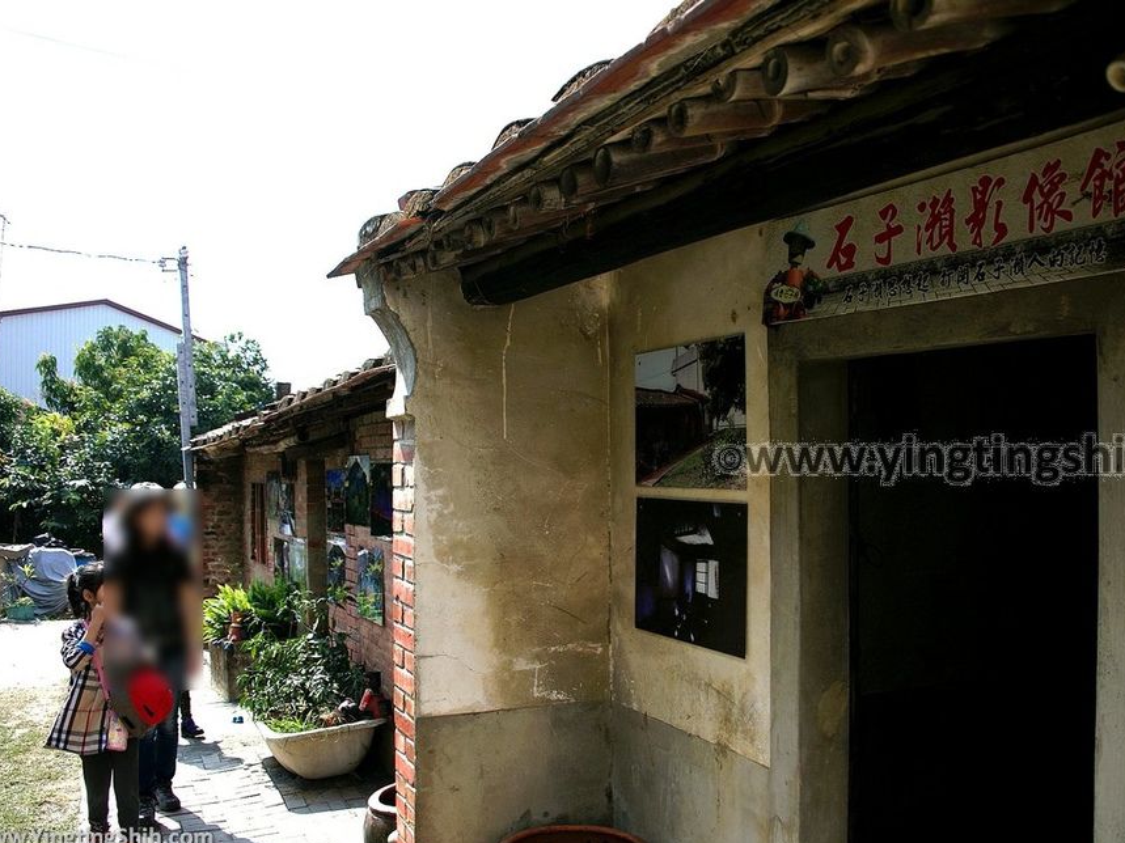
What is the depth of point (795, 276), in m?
3.29
